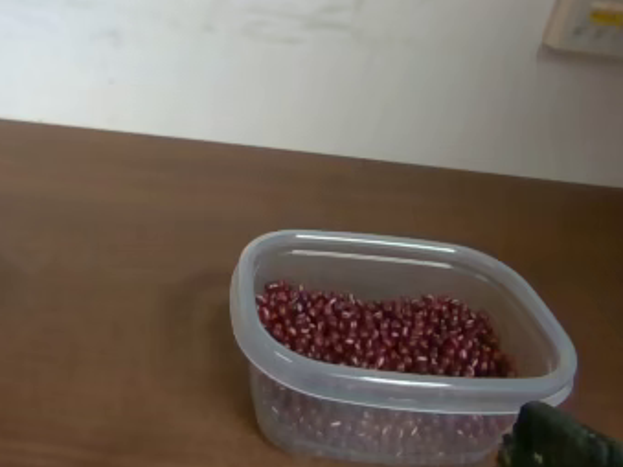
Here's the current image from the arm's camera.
The image puts the spot at (124,388) at a depth of 0.314 m.
The spot at (223,394) lies at roughly 0.327 m from the camera.
Measured from the camera, the spot at (50,273) is 0.382 m away.
The spot at (511,81) has a depth from the camera of 0.631 m.
A string stretched from the spot at (511,81) to the spot at (124,388) would measure 0.498 m.
The camera sees the spot at (179,76) at a depth of 0.575 m.
